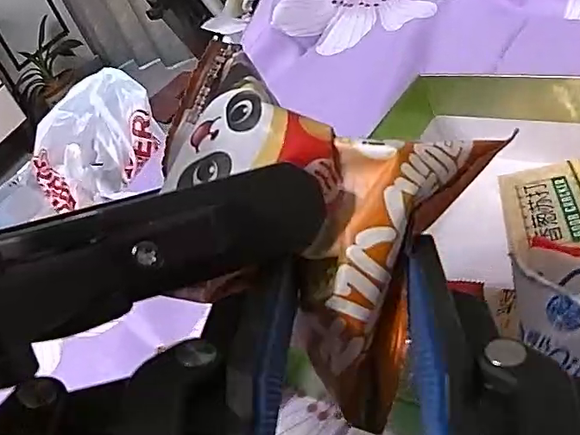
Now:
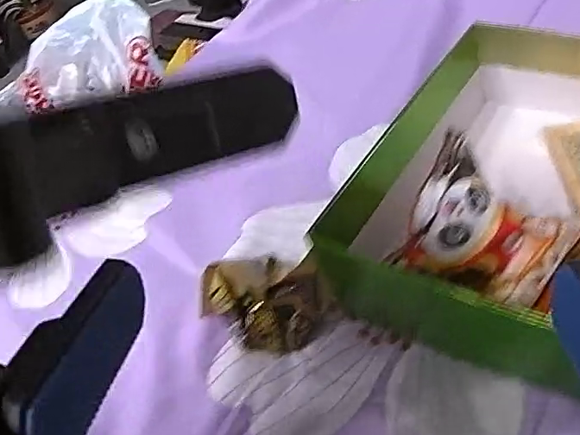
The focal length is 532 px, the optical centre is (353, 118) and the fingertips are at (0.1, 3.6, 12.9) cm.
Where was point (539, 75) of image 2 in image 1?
[498, 120]
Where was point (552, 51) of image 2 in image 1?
[509, 94]
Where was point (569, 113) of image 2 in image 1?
[530, 159]
